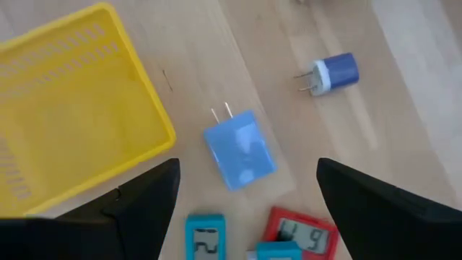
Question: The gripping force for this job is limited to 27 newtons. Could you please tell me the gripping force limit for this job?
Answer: 27 newtons

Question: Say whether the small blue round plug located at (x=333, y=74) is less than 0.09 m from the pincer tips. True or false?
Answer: false

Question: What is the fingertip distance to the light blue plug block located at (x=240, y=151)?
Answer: 0.085 m

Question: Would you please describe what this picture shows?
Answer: A gripper with two dark fingers is above a wooden surface holding a yellow bin, two blue plugs with metal prongs, and teal and red devices with small displays.

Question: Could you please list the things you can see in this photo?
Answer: I can see a yellow bin, a light blue plug, a dark blue plug, teal and red devices with displays, and two dark gripper fingers.

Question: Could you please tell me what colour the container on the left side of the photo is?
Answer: The container on the left is yellow.

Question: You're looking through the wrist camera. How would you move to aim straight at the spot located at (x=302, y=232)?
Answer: right by 0.054 m, down by 0.105 m

